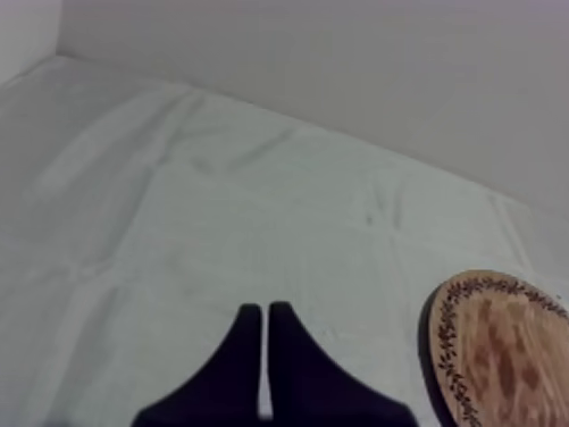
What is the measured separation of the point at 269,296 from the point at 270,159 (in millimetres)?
219

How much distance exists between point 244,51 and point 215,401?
23.78 inches

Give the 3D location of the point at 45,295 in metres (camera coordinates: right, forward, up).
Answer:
(-0.185, 0.303, -0.065)

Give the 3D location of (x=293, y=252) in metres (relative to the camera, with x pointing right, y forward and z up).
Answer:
(0.009, 0.417, -0.037)

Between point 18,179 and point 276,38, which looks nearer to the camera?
point 18,179

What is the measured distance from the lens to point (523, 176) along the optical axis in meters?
0.646

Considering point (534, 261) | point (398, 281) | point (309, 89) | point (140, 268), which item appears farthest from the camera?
point (309, 89)

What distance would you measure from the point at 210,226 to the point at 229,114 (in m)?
0.241

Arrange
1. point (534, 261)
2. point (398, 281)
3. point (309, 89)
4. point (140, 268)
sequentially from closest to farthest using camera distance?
point (140, 268)
point (398, 281)
point (534, 261)
point (309, 89)

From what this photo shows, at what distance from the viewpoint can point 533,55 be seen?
0.538 m

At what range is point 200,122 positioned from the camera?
56.1 centimetres

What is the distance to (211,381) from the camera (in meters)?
0.073

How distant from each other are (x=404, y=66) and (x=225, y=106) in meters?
0.264

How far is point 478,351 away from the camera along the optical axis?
14.19 inches

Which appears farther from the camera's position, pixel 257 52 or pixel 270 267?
pixel 257 52

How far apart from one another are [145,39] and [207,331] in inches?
18.93

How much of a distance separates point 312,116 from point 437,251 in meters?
0.282

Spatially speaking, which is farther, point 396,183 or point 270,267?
point 396,183

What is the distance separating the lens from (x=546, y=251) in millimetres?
565

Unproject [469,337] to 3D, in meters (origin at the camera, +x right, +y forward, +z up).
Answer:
(0.174, 0.373, -0.115)

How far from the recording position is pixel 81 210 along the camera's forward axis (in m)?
0.384

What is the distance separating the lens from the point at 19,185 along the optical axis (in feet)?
1.259

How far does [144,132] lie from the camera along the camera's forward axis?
506 millimetres
